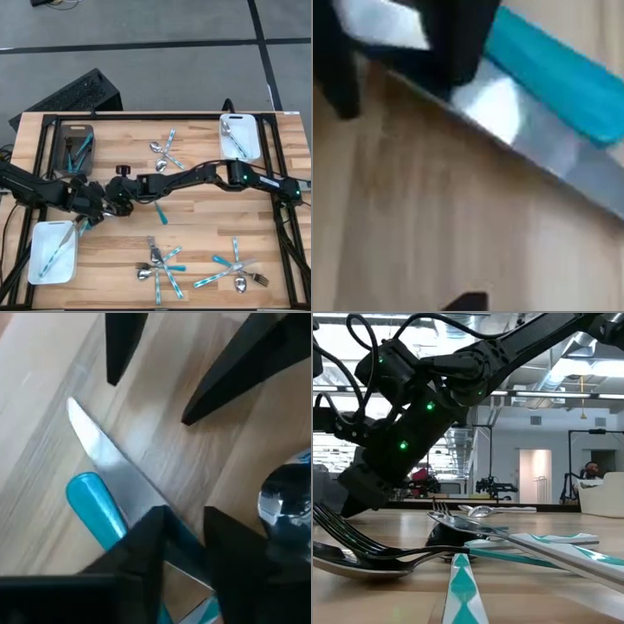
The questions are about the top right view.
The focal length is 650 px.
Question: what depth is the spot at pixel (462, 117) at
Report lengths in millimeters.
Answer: I'd estimate 124 mm.

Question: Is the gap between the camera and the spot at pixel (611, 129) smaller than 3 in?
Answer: Nope.

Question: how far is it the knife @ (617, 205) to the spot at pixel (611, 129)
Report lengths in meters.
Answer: Around 0.017 m, point to point.

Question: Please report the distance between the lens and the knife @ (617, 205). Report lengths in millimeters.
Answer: Estimated at 129 mm.

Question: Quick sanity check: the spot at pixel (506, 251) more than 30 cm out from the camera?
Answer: Nope.

